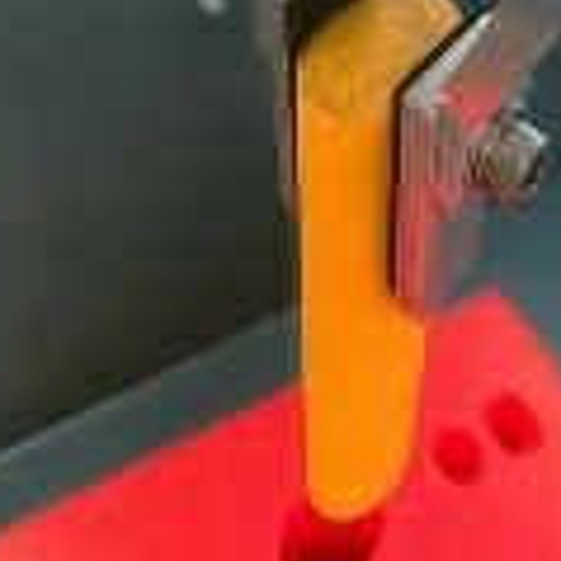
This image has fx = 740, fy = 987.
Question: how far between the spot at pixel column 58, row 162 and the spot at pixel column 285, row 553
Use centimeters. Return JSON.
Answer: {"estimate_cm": 14.1}

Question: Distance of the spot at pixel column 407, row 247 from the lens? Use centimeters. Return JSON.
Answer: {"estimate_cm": 13.0}

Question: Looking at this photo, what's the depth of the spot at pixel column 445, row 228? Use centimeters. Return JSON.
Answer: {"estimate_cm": 12.9}

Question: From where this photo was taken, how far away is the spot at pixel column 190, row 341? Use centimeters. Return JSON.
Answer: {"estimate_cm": 34.2}

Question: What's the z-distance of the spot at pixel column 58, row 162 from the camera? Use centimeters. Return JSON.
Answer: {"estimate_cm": 29.0}

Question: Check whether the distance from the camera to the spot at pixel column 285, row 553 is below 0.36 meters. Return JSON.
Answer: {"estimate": true}

